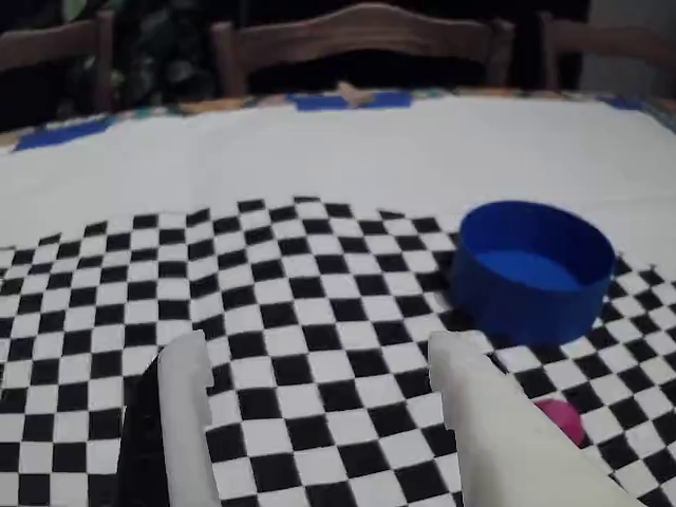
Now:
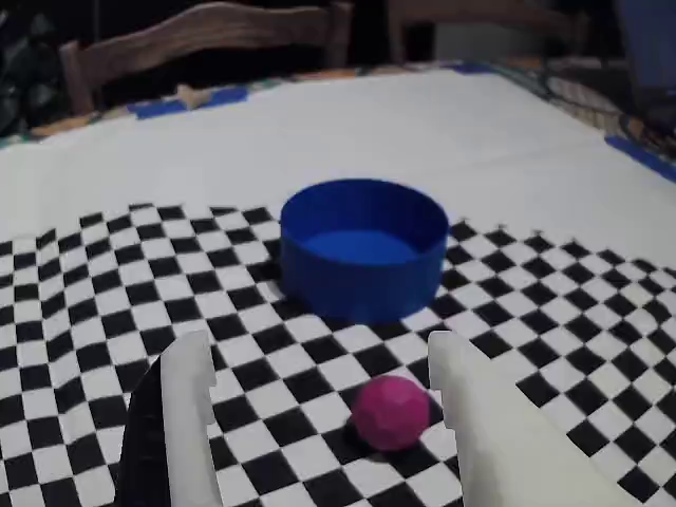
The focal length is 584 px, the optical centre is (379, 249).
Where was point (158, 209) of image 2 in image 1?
[325, 205]
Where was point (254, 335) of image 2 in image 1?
[418, 343]
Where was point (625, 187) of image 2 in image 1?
out of view
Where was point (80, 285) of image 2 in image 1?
[237, 270]
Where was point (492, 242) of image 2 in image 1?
[644, 280]
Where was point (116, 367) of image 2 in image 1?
[272, 358]
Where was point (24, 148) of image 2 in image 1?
[170, 122]
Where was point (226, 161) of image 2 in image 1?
[393, 165]
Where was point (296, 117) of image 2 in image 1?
[462, 131]
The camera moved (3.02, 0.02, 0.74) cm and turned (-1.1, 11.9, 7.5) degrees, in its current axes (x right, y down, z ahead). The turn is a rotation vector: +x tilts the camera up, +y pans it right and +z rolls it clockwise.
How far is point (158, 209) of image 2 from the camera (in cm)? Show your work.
In image 1: (325, 205)
Lens distortion: too large to triangulate
Estimated depth ≈ 38.9 cm
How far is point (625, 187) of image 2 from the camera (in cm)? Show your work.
In image 1: out of view, so can't triangulate
Estimated depth ≈ 49.9 cm
